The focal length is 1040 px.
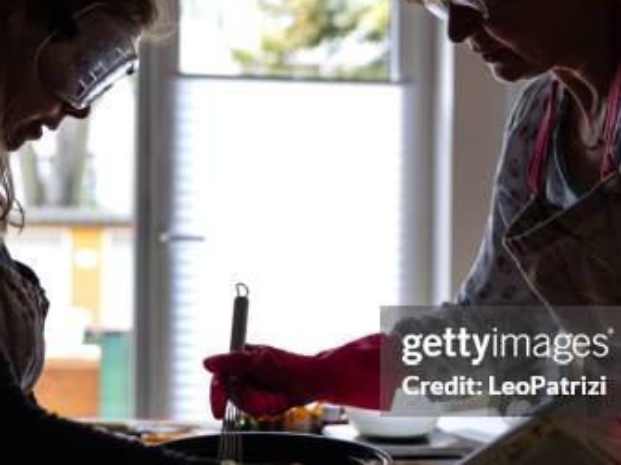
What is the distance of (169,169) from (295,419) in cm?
120

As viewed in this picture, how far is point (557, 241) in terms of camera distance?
107 centimetres

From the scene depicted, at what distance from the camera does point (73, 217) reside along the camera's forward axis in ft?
10.0

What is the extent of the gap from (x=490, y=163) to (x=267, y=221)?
2.18 ft

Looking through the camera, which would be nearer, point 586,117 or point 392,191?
point 586,117

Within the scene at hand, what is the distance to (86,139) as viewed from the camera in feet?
9.94

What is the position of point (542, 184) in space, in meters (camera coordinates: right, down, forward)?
(0.27, -0.06, 1.20)

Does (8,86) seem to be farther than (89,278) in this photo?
No

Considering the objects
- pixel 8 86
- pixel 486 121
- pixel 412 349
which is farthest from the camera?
pixel 486 121

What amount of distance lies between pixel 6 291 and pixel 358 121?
220 centimetres

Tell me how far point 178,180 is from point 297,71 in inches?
19.0

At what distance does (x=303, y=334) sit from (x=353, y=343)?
70.0 inches

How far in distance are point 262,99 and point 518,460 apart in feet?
7.87

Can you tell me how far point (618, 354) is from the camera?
0.99 m

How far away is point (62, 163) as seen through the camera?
303 cm

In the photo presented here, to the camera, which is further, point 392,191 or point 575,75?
point 392,191

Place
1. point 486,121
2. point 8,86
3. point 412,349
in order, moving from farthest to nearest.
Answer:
point 486,121 → point 412,349 → point 8,86

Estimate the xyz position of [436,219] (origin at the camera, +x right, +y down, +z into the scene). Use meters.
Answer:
(0.38, -0.04, 3.13)

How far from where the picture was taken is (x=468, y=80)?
3005 mm

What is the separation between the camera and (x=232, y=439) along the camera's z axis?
0.96 m

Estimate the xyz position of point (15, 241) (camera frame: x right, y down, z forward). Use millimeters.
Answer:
(-884, 28, 3087)

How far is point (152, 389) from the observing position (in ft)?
9.93

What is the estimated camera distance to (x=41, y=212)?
3.04m
